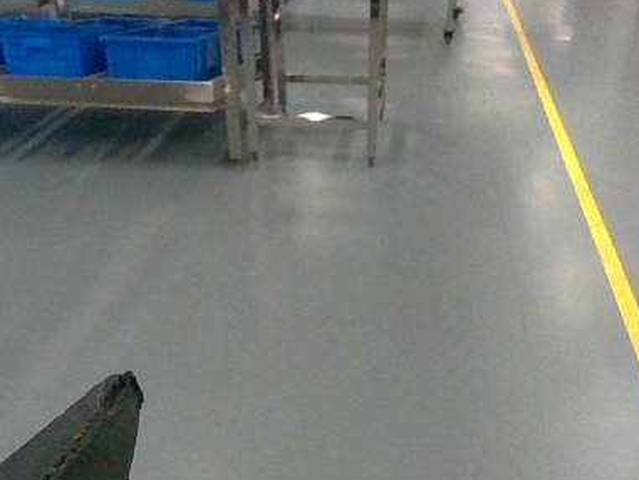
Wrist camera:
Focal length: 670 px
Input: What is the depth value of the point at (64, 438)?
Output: It's roughly 0.083 m from the lens.
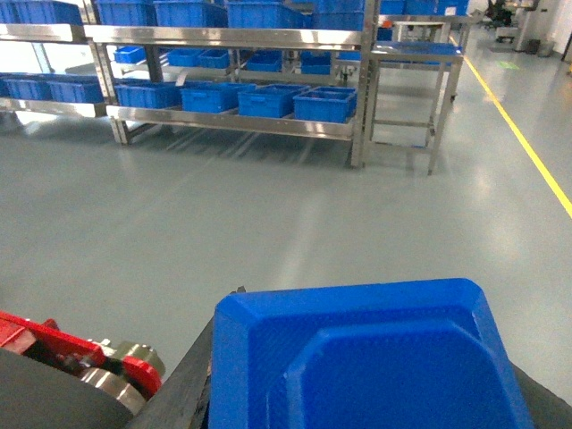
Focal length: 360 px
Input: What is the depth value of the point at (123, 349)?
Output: It's roughly 0.428 m from the lens.
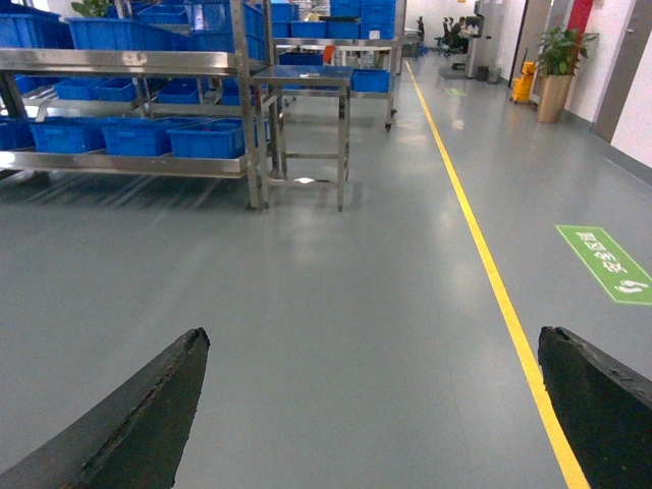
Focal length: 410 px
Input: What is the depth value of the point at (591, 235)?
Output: It's roughly 2.333 m from the lens.
